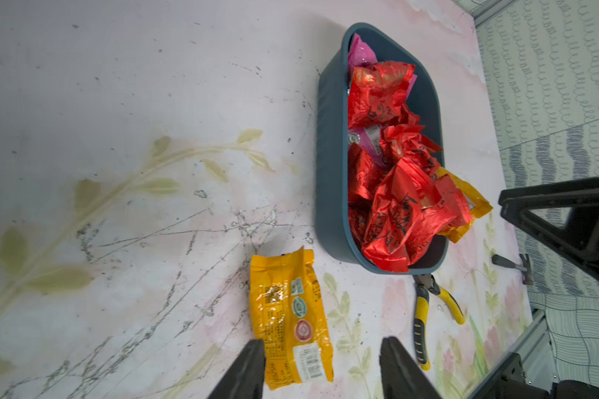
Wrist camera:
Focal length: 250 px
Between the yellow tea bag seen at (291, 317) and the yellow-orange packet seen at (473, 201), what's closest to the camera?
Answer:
the yellow tea bag
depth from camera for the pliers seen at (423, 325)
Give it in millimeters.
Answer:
329 millimeters
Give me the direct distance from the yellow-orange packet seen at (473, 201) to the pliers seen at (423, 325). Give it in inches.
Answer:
6.5 inches
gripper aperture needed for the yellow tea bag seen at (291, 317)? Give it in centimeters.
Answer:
5.8 centimeters
